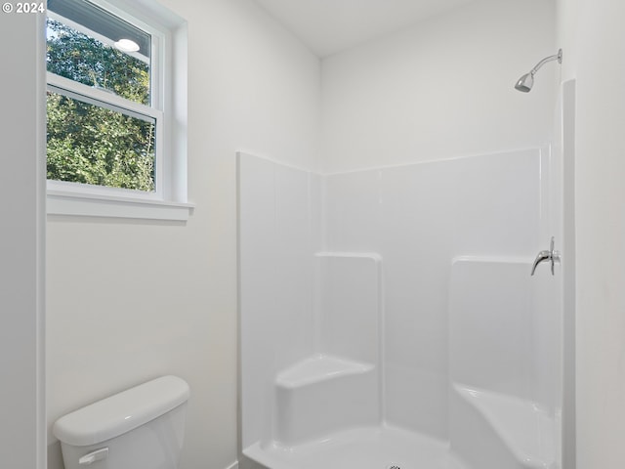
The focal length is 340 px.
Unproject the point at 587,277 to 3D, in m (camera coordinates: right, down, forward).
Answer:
(0.62, 0.10, 0.76)

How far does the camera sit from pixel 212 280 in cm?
168

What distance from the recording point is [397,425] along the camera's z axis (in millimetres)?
2152

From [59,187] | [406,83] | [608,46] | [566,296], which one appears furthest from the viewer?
[406,83]

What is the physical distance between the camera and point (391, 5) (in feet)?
6.59

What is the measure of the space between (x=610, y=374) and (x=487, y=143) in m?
1.69

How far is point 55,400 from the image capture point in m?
1.11

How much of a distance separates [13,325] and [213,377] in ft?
4.26

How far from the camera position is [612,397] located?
1.66ft

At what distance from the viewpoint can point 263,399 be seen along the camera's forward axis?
6.31ft

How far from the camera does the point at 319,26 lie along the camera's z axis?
7.22ft

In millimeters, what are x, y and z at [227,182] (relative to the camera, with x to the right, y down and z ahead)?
(-447, -273, 1769)

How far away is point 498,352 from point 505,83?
1501 mm

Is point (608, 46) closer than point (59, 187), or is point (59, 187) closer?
point (608, 46)

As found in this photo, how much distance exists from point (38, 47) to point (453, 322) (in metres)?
2.07

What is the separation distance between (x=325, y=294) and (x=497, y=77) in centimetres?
172

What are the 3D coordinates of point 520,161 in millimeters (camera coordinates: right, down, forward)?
(1129, -394, 1829)

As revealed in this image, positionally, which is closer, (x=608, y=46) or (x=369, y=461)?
(x=608, y=46)

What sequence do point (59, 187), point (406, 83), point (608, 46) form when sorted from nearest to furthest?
point (608, 46) < point (59, 187) < point (406, 83)

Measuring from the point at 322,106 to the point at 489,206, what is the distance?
55.3 inches

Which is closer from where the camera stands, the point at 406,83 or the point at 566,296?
the point at 566,296

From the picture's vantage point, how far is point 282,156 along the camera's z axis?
2.18 meters

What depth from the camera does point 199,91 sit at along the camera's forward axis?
5.37 feet
